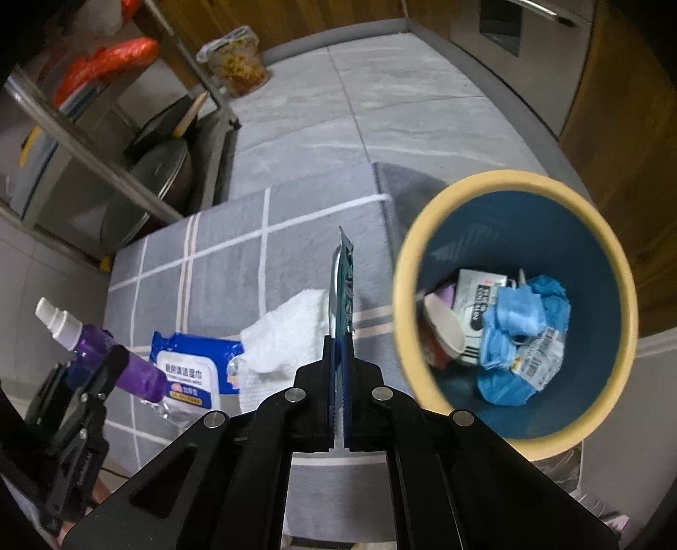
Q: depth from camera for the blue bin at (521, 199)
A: 211mm
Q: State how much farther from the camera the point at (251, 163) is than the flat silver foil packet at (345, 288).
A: 560mm
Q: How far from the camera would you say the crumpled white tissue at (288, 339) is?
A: 209mm
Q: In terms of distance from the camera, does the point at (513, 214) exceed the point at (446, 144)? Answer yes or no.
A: no
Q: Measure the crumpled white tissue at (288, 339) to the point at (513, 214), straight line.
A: 262mm
